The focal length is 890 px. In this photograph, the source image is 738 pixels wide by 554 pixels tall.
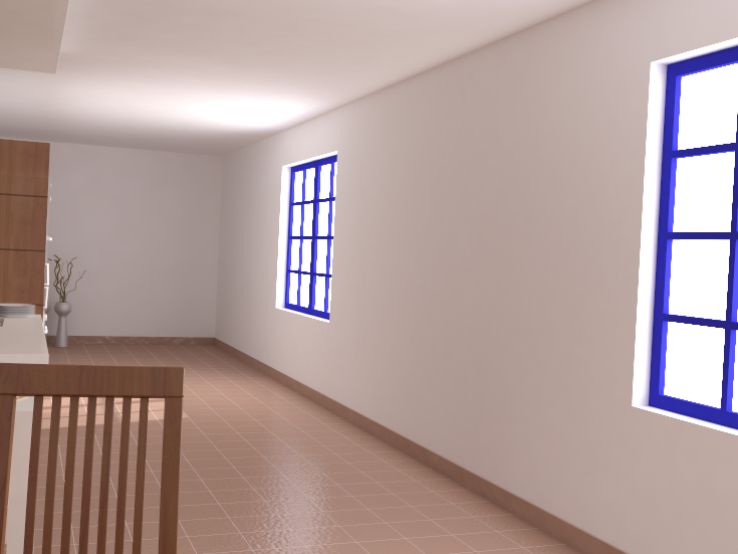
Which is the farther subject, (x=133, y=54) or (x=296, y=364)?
(x=296, y=364)

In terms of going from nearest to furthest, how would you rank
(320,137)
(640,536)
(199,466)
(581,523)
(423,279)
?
1. (640,536)
2. (581,523)
3. (199,466)
4. (423,279)
5. (320,137)

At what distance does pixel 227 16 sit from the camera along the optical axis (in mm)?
4667

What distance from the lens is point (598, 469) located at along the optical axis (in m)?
3.92

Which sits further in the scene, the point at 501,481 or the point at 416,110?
the point at 416,110

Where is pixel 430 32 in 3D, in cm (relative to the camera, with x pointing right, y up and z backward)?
(33, 131, -479)

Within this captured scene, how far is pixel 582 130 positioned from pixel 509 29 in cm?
85

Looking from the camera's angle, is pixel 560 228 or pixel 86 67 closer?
pixel 560 228

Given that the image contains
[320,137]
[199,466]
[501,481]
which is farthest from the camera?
[320,137]

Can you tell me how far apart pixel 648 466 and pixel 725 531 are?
46cm

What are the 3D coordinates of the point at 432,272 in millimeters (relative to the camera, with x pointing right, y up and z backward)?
(398, 25, -5591)

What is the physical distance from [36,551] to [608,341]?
257cm

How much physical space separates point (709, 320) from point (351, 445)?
3.09 metres

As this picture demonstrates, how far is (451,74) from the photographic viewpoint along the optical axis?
5.44 m

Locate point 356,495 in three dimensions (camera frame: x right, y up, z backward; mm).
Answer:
(-64, -1168, -4777)

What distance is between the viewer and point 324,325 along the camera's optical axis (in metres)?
7.55

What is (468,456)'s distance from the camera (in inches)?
199

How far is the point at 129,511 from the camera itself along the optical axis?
4297mm

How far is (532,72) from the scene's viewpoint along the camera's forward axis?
4553mm

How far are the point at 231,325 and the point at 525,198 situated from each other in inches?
271

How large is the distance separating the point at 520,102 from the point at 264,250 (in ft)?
17.3

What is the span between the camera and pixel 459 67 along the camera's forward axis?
210 inches

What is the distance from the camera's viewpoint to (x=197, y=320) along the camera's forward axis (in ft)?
38.6
